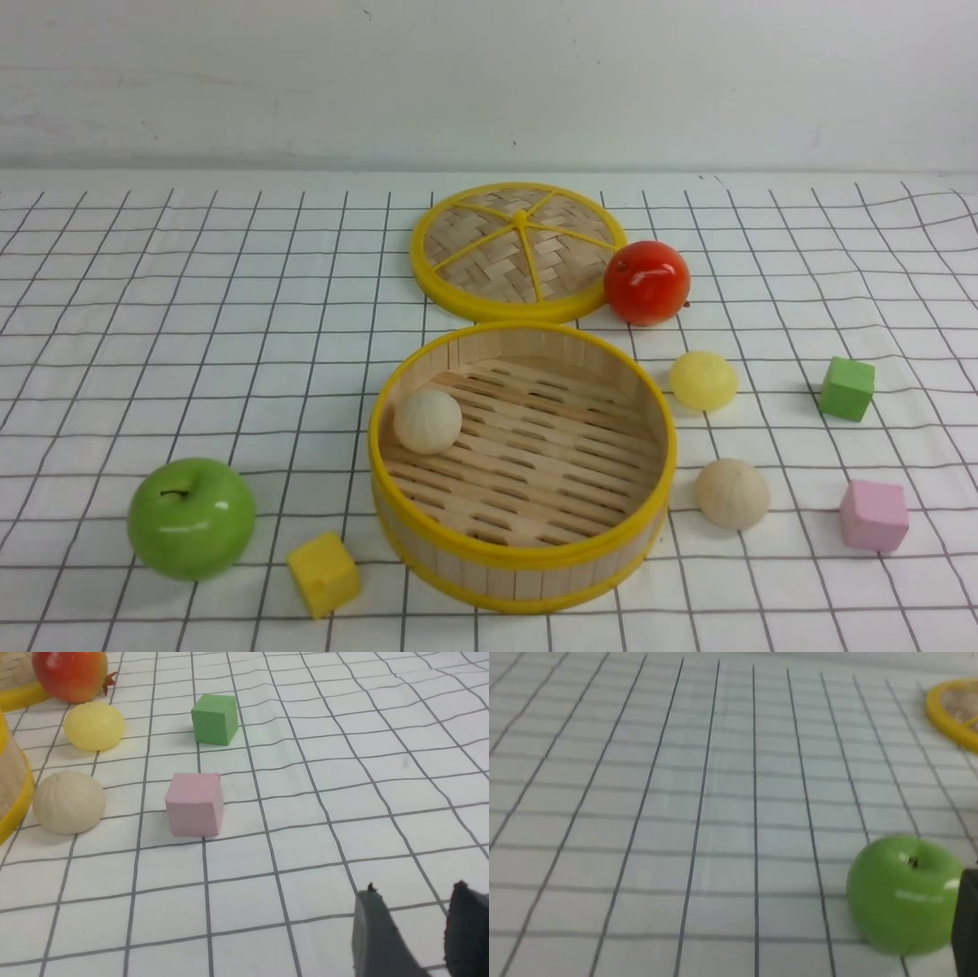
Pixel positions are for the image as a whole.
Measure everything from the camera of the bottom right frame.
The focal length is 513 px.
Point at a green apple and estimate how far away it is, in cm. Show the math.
Location: (901, 894)
Edge pixels: (890, 954), (912, 834)
Size in the image = sqrt((912 - 890)^2 + (954 - 834)^2) = 122 px
True size ≈ 7.7 cm
Depth = focal length * true size / size in the image = 513 * 7.7 / 122 = 32.4 cm
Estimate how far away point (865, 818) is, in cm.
45.9
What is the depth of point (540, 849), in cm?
37.2
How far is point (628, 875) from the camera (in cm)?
36.4
